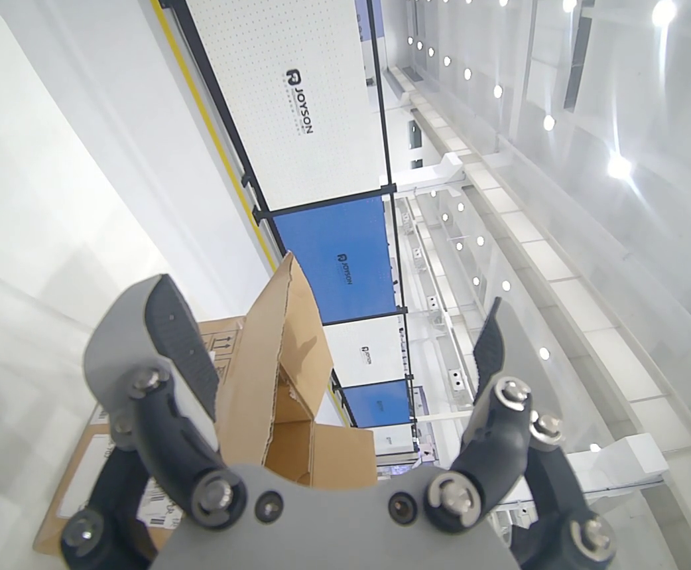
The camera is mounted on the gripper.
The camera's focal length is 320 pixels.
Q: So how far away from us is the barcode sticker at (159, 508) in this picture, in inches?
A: 9.6
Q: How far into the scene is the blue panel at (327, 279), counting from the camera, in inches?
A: 126.2
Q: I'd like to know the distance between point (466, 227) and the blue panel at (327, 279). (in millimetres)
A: 5449
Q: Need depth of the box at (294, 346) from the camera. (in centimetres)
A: 48.9
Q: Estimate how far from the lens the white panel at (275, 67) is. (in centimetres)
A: 194.4
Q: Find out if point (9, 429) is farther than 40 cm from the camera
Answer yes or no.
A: No.
